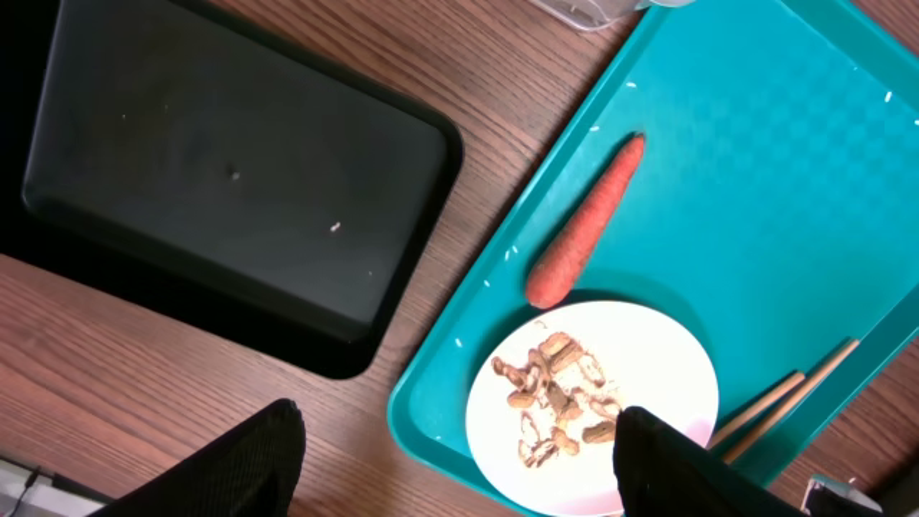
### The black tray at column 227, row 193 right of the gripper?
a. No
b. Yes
a. No

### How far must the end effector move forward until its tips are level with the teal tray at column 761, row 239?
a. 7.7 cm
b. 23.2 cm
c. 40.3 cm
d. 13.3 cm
b. 23.2 cm

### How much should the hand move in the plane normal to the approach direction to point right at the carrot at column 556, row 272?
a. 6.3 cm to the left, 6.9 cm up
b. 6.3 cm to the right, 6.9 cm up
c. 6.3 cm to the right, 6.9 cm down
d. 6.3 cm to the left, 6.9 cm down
c. 6.3 cm to the right, 6.9 cm down

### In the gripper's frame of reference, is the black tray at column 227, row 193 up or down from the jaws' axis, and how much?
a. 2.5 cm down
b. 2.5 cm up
a. 2.5 cm down

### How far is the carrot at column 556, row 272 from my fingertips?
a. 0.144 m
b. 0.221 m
b. 0.221 m

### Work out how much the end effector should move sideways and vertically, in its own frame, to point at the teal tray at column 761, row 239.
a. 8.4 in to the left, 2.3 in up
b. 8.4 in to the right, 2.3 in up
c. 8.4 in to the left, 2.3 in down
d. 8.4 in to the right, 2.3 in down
d. 8.4 in to the right, 2.3 in down

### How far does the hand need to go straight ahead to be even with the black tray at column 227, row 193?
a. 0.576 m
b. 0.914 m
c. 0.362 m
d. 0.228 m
d. 0.228 m

